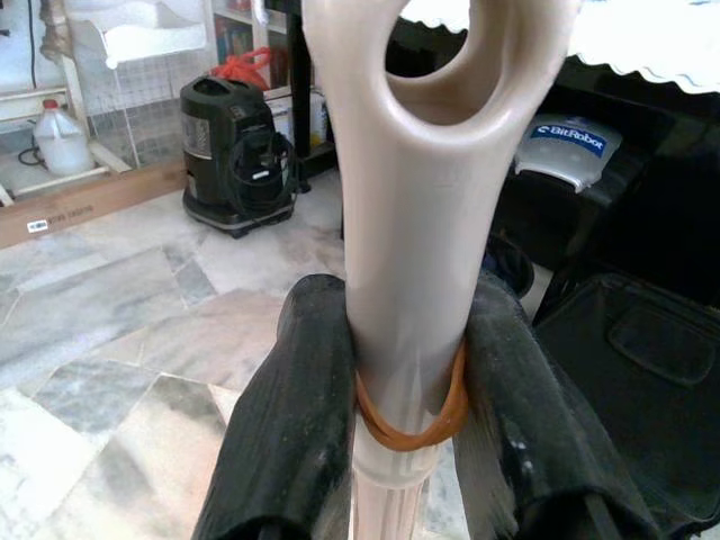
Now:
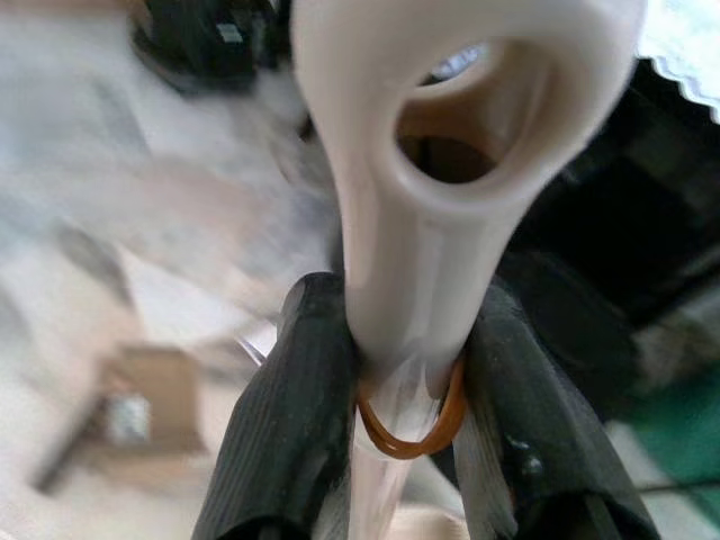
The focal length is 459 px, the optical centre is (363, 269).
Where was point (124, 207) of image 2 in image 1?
[204, 347]
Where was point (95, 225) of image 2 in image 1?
[182, 370]
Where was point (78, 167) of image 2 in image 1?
[160, 323]
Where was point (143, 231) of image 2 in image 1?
[224, 364]
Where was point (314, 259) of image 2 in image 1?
hidden
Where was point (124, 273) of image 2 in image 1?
[215, 408]
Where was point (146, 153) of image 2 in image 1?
[214, 295]
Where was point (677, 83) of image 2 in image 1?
[673, 84]
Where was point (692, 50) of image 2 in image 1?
[673, 52]
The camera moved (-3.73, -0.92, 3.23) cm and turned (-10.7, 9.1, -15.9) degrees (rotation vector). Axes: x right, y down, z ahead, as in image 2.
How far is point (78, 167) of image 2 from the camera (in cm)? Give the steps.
In image 1: (160, 323)
Lens distortion: small
Without the rotation = (160, 323) rotated by (10.7, -9.1, 15.9) degrees = (69, 165)
Disparity in x = 69 - 78 = -9 px, too small to triangulate
Depth by eye ≈ 96.8 cm
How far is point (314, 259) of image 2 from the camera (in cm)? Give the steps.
In image 1: hidden, so can't triangulate
Depth by eye ≈ 107.5 cm
